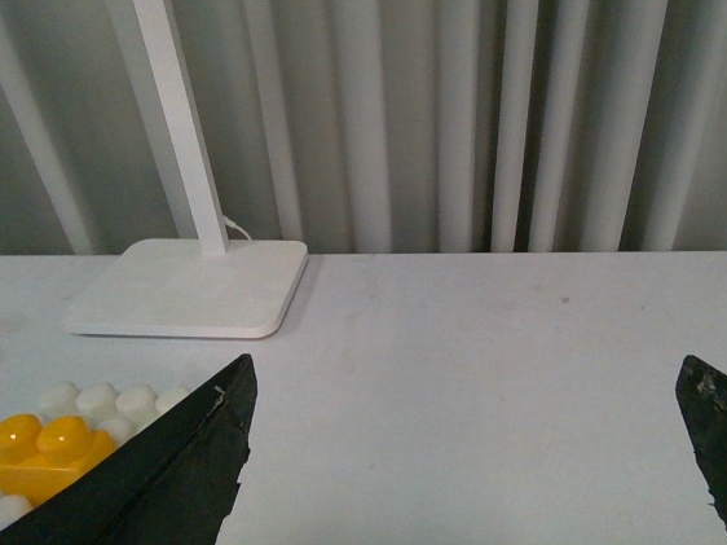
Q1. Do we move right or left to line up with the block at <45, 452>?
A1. left

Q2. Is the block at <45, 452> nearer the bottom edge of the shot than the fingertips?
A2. Yes.

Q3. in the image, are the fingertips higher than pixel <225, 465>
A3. Yes.

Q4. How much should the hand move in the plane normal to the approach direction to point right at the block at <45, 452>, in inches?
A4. Left by 8.9 in, down by 7.2 in.

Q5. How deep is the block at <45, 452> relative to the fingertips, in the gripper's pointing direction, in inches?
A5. 4.9 in.

